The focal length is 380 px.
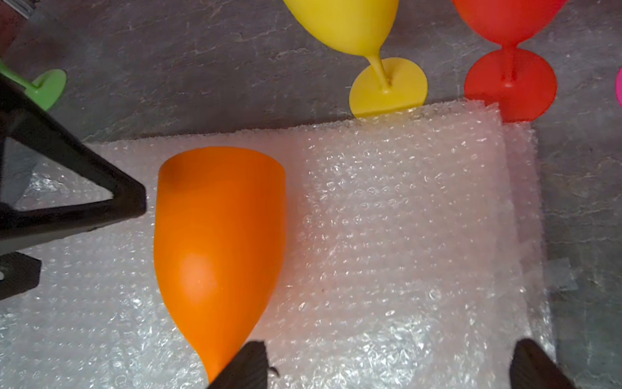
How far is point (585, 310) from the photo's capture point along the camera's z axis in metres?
0.219

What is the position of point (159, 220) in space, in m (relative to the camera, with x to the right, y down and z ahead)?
(-0.086, 0.013, 0.248)

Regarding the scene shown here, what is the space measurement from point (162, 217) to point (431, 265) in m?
0.166

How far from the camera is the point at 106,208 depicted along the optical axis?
0.627 feet

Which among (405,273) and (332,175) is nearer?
(405,273)

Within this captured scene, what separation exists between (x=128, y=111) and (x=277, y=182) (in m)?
0.301

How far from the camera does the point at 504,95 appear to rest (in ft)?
0.941

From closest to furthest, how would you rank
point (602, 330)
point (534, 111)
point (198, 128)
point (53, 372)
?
1. point (602, 330)
2. point (534, 111)
3. point (53, 372)
4. point (198, 128)

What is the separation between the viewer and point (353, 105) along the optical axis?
0.350m

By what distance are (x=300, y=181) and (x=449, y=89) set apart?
0.495 feet

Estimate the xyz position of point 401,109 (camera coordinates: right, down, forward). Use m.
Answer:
(0.082, -0.072, 0.326)

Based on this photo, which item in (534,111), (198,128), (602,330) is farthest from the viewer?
(198,128)

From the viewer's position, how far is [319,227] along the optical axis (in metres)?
0.291

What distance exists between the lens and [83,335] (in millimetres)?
344

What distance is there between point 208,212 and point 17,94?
9.7 centimetres

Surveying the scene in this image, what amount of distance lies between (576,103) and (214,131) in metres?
0.341

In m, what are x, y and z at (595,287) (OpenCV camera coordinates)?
(0.182, 0.056, 0.220)

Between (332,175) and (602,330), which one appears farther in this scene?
(332,175)

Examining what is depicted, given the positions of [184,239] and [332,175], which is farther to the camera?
[332,175]

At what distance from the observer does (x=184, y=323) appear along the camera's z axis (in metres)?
0.236

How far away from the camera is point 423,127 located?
0.270 metres

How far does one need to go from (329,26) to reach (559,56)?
0.671 feet

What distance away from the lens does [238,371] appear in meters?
0.089
